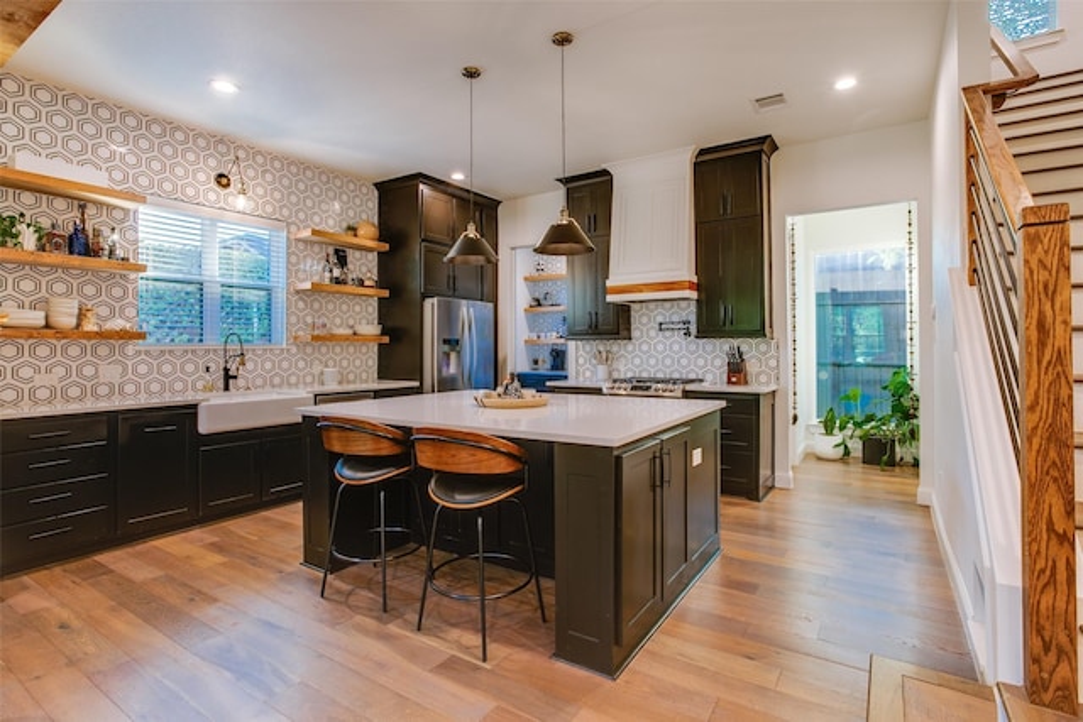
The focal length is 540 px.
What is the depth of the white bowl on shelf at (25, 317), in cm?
328.3
